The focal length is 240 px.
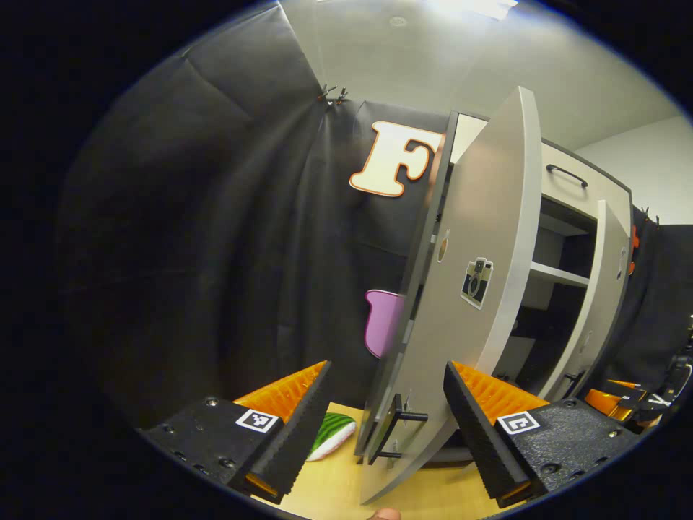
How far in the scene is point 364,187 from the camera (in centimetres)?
72.8

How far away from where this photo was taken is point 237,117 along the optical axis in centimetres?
35.8

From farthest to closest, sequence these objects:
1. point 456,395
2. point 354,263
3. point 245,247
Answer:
point 354,263 → point 245,247 → point 456,395

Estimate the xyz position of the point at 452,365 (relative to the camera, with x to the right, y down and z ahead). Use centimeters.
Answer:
(6.3, 7.5, 11.8)

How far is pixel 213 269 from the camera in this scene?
0.439 meters

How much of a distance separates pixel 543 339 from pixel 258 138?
3.452ft

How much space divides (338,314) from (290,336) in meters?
0.191

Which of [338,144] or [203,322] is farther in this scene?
[338,144]

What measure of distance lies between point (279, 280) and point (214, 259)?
0.278 meters

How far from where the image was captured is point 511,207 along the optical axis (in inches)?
4.18

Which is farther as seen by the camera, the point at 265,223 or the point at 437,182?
the point at 265,223

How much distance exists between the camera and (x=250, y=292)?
587 mm

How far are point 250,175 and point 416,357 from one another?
1.767ft

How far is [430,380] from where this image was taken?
0.556ft

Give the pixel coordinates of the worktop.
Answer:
(335, 487)

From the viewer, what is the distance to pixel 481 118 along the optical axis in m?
0.330

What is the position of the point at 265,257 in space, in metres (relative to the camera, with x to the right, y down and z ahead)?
(-0.231, -0.008, 0.627)

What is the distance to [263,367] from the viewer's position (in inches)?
25.75
